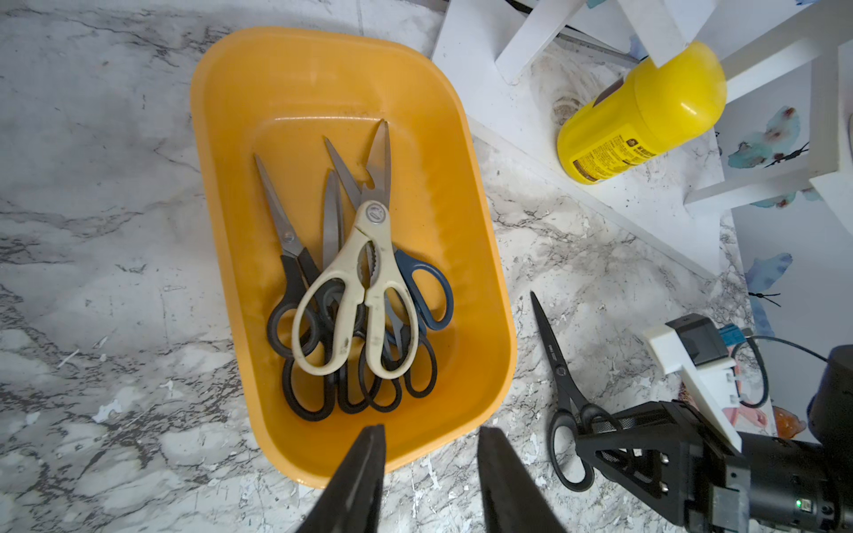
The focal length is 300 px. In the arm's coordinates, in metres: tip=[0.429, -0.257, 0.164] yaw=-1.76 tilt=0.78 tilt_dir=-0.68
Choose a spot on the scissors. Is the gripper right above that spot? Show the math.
Scissors: pixel (570, 395)
Where the gripper would land: (351, 382)
Gap right in the image ≈ 0.215 m
Gap up in the image ≈ -0.024 m
Image right, in the arm's axes = (cos(yaw), sin(yaw)) = (cos(-1.76), sin(-1.76)) = (-0.188, -0.982)
Image up, in the arm's axes = (-sin(yaw), cos(yaw)) = (0.982, -0.188)
Move = gap right × image right + gap up × image up = 0.215 × (-0.188, -0.982) + (-0.024) × (0.982, -0.188) = (-0.064, -0.207) m
Goal = tip + move = (0.429, -0.257) + (-0.064, -0.207) = (0.365, -0.464) m
Distance to move = √((-0.064)² + (-0.207)²) = 0.217 m
Lined up (within 0.02 m)? 0.217 ≥ 0.02, so no
